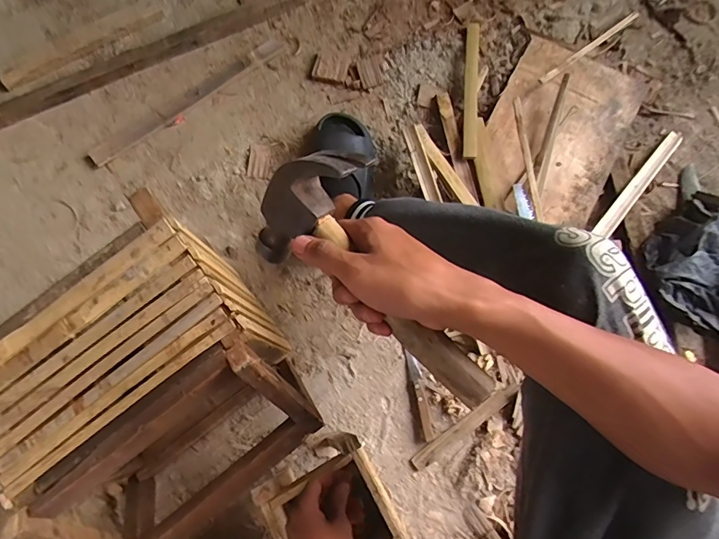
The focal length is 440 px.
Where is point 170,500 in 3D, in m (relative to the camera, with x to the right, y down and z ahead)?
(-0.279, 0.341, 0.650)

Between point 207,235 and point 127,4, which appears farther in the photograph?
point 127,4

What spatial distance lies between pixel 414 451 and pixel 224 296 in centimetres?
37.9

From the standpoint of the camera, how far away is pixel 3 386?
48.9cm

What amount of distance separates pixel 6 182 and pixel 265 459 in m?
0.660

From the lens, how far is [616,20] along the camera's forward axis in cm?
84.7

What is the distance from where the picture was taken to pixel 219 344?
1.592ft

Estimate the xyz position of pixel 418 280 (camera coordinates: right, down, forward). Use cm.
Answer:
(3.7, 0.7, 27.4)

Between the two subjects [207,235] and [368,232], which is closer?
[368,232]

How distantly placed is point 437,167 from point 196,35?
1.682ft

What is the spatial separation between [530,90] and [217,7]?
0.624m

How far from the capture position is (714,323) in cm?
63.3

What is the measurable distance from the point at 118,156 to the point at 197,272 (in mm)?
400

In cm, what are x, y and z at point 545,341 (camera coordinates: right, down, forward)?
(12.0, 4.6, 27.7)

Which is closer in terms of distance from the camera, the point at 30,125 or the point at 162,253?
the point at 162,253

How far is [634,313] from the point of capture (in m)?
0.323

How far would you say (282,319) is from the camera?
724 millimetres

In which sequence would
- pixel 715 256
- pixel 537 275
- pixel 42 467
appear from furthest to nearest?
pixel 715 256 → pixel 42 467 → pixel 537 275

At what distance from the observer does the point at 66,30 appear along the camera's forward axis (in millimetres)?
847

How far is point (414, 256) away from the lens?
0.285 metres

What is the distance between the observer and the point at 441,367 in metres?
0.303

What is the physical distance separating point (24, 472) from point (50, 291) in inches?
7.67

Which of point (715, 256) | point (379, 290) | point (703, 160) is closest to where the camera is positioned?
point (379, 290)
